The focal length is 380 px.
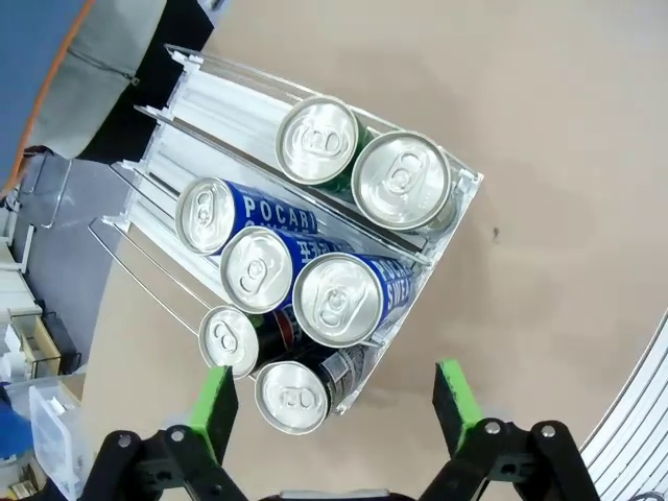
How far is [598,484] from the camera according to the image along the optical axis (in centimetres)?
36.0

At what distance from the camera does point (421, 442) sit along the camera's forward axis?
0.325 m

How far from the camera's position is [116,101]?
0.467 meters

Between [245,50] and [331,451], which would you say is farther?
[245,50]

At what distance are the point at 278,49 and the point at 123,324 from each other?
16.18 inches

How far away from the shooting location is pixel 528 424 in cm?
29.1

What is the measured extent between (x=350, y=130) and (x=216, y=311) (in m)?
0.151

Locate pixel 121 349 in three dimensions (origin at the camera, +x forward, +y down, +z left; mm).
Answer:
(467, 138, 307)

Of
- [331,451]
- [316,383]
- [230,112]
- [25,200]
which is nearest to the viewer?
[316,383]

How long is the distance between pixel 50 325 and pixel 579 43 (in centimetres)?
262.1

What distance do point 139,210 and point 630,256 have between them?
54.9 centimetres

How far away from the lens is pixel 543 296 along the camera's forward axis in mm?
290

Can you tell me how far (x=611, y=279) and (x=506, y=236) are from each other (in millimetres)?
107

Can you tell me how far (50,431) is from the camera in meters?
1.232

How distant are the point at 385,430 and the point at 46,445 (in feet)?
6.145

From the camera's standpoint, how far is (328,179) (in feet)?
0.668

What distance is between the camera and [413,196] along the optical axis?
18.8 centimetres

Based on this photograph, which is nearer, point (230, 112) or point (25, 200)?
point (230, 112)

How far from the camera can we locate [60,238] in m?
1.926

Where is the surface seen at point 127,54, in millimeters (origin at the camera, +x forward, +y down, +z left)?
(432, -287, 301)

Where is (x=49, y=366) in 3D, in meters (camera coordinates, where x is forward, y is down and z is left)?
(1.644, 0.655, 1.650)

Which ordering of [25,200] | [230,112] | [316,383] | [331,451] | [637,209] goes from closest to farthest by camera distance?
1. [316,383]
2. [637,209]
3. [331,451]
4. [230,112]
5. [25,200]

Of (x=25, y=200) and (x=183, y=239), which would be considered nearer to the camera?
(x=183, y=239)
